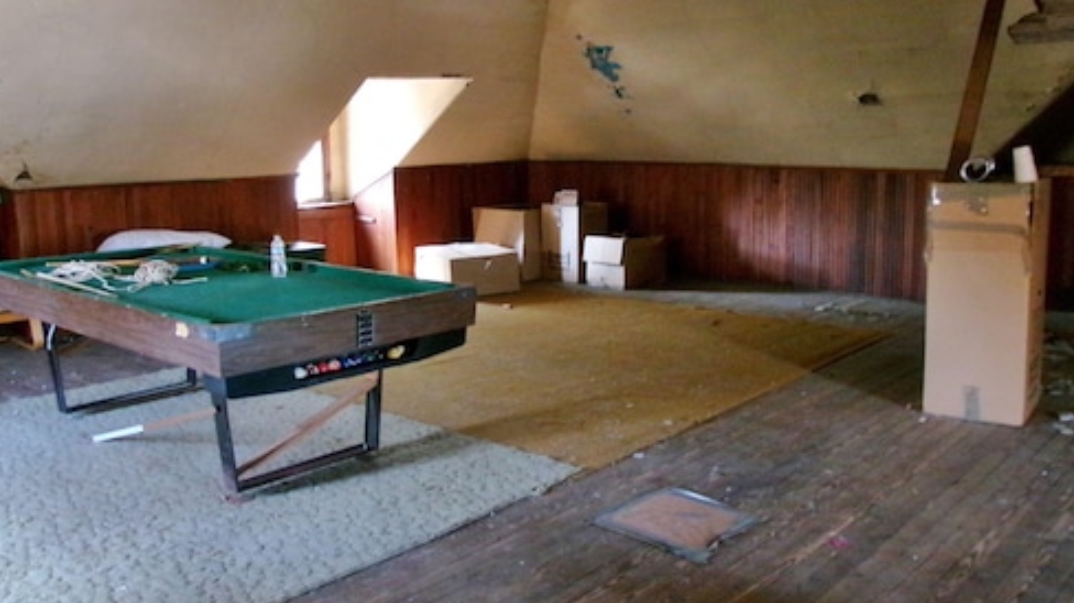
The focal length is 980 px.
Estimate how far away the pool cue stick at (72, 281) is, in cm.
386.7
